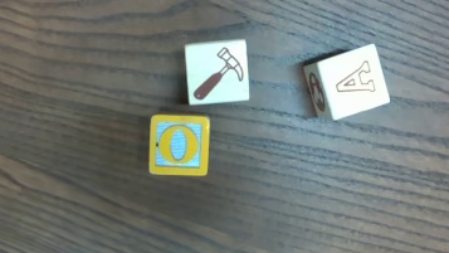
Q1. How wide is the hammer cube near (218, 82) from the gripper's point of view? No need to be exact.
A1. 1 inch

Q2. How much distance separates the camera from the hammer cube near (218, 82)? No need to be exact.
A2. 8 inches

